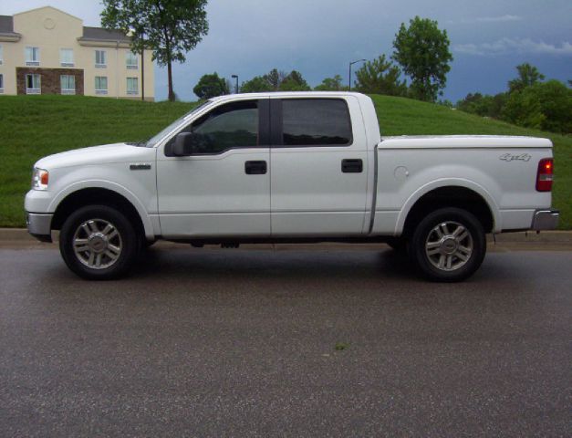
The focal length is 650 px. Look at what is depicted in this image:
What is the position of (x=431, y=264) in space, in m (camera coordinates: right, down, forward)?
(1.56, 0.48, 6.93)

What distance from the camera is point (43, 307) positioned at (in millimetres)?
5898

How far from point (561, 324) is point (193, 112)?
414 centimetres

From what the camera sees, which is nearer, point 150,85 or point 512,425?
point 512,425

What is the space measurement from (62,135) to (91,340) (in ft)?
44.5

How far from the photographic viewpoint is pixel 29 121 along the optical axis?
19.2m

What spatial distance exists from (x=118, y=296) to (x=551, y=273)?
488 cm

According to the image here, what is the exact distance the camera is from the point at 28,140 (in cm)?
1658

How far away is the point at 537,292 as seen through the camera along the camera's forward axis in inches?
263

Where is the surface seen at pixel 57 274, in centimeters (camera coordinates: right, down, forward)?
(-256, 62, 728)

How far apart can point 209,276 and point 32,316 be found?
215 cm

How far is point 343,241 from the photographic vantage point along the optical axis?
278 inches

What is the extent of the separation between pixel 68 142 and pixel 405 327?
1295cm

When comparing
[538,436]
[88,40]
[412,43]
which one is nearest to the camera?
[538,436]

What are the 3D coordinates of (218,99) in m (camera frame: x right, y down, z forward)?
(-0.72, -1.28, 6.89)

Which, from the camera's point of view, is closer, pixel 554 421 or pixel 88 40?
pixel 554 421

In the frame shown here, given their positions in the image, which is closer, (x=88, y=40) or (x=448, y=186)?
(x=448, y=186)

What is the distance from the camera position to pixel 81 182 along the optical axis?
6.63 m

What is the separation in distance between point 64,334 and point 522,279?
488 centimetres

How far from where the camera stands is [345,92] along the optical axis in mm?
7070

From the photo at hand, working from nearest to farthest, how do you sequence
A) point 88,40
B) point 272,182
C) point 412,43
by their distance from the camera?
point 272,182 < point 412,43 < point 88,40

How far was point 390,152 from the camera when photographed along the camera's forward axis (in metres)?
6.71

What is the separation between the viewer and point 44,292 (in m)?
6.47
